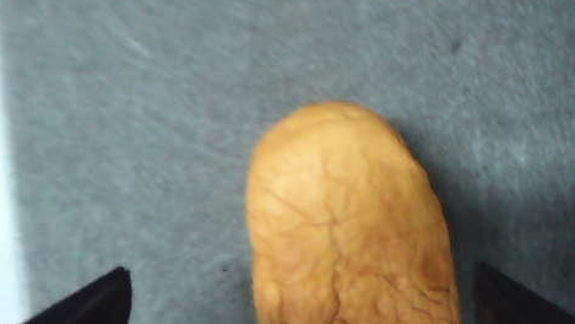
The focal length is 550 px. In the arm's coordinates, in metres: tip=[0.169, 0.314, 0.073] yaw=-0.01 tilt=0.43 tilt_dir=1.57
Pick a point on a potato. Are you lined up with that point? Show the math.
Potato: at (354, 289)
Where the gripper would land: (305, 277)
Gap right in the picture ≈ 0.012 m
Gap up in the picture ≈ -0.002 m
Picture right, in the arm's axes = (cos(yaw), sin(yaw)) = (cos(-0.01), sin(-0.01)) = (1.000, -0.010)
Picture up, in the arm's axes = (-sin(yaw), cos(yaw)) = (0.010, 1.000)
Move = gap right × picture right + gap up × picture up = 0.012 × (1.000, -0.010) + (-0.002) × (0.010, 1.000) = (0.012, -0.002) m
Goal = tip + move = (0.169, 0.314) + (0.012, -0.002) = (0.181, 0.312) m
Distance to move = √(0.012² + (-0.002)²) = 0.012 m
Lined up (within 0.02 m)? 0.012 < 0.02, so yes
